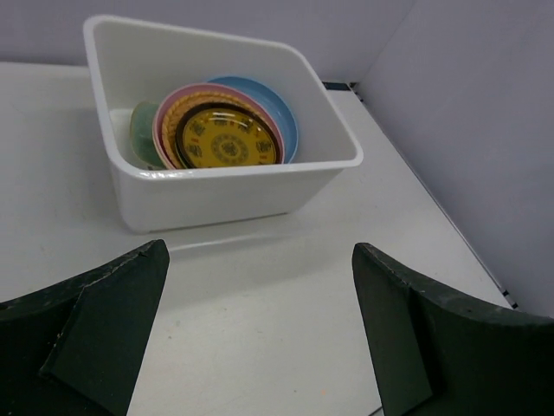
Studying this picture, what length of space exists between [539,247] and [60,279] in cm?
85.9

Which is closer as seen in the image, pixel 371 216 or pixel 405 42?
pixel 371 216

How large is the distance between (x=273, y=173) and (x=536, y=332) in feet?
1.222

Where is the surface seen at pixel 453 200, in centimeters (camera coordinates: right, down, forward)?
(44.7, -2.6, 82.5)

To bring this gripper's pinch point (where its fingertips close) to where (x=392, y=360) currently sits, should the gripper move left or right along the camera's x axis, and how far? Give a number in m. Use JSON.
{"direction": "right", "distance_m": 0.042}

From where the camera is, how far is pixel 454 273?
2.241 feet

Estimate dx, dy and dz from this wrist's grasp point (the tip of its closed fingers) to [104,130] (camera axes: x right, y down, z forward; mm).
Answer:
(-163, -99, 193)

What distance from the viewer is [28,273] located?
0.395 m

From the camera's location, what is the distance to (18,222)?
16.57 inches

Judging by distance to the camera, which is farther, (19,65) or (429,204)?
(429,204)

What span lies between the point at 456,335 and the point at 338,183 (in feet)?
2.121

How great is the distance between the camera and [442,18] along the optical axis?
776 mm

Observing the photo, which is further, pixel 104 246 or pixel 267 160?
pixel 267 160

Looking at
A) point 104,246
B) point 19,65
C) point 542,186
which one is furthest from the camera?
point 542,186

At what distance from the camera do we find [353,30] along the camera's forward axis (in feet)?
2.674

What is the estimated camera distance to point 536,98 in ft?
2.163

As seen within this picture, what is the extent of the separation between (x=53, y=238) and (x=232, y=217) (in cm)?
23.5

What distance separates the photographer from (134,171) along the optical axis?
330 mm

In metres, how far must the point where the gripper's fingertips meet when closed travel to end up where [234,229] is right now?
0.393

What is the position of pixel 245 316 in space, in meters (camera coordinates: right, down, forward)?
(-0.034, 0.145, 0.467)

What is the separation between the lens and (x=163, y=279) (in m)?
0.149

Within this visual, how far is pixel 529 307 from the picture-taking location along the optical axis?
727 millimetres

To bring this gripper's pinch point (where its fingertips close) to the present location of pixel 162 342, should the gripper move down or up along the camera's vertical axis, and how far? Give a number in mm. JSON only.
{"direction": "down", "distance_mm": 142}

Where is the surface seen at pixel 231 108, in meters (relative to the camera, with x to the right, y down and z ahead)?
(-0.060, -0.158, 0.523)

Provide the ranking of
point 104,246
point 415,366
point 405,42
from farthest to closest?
1. point 405,42
2. point 104,246
3. point 415,366

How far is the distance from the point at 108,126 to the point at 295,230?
13.37 inches

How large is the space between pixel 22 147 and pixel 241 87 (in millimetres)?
348
